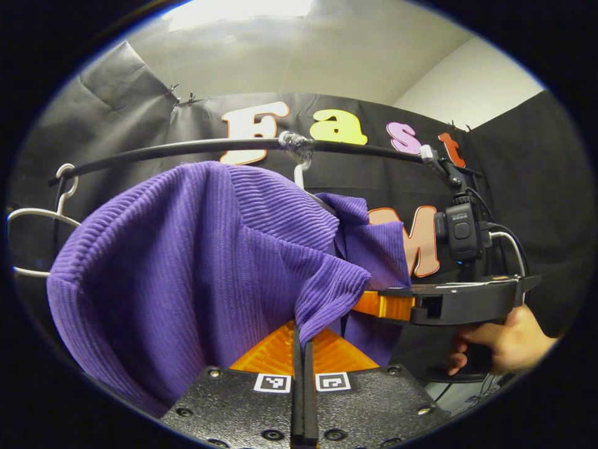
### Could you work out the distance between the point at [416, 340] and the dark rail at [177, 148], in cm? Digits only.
85.0

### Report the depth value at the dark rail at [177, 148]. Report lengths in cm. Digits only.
18.3

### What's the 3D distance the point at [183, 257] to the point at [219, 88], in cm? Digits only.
199.7

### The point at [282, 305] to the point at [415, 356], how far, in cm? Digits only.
72.9

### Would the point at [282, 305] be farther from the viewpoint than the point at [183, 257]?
Yes.

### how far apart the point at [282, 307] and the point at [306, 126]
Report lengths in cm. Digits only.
72.7

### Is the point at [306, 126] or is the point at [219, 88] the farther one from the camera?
point at [219, 88]

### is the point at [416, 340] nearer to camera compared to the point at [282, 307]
No.

